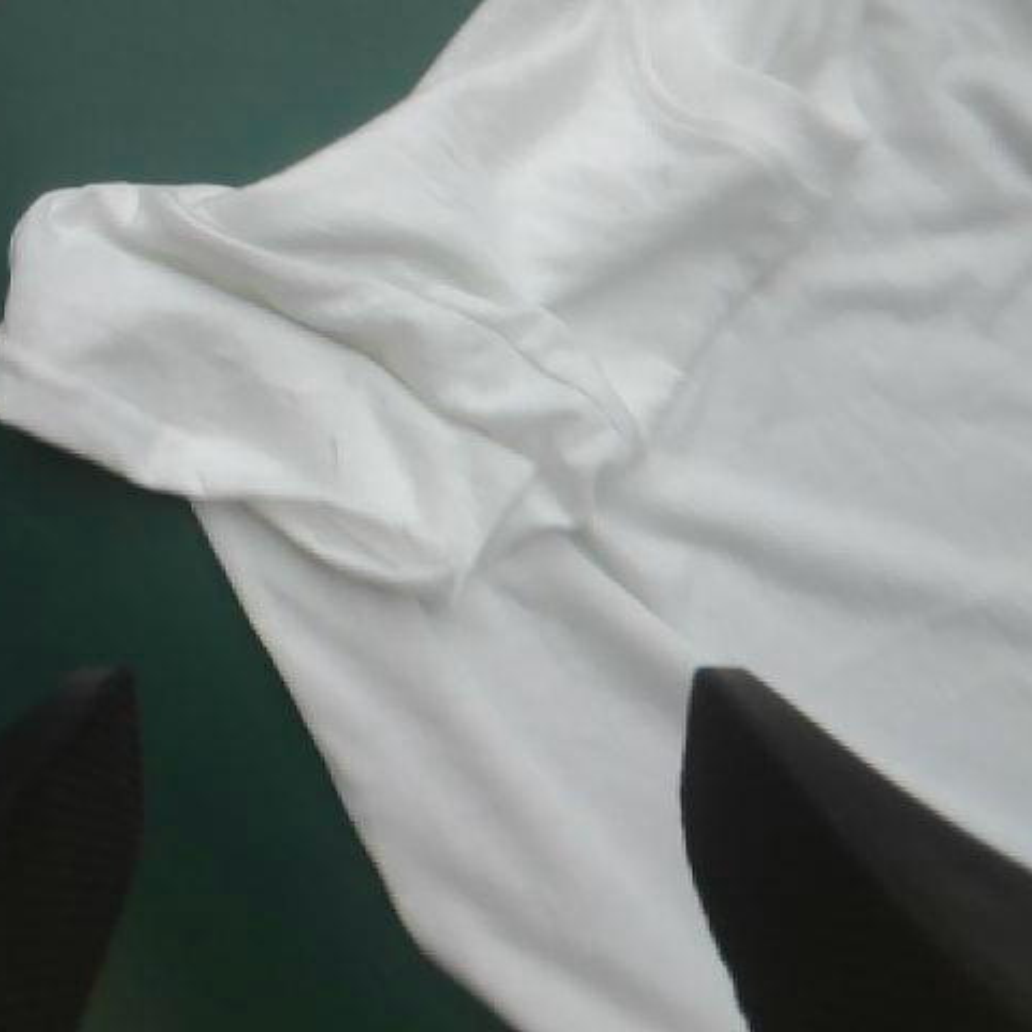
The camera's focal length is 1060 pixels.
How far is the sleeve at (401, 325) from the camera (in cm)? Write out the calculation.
Real span: about 22.0 cm
Opposite edges: (98, 459), (775, 161)
Span in pixels = sqrt((775 - 98)^2 + (459 - 161)^2) = 740 px
Depth = focal length * real span / span in pixels = 1060 * 22.0 / 740 = 31.5 cm
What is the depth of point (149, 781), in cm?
30.2
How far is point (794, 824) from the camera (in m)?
0.091
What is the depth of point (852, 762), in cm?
9.4
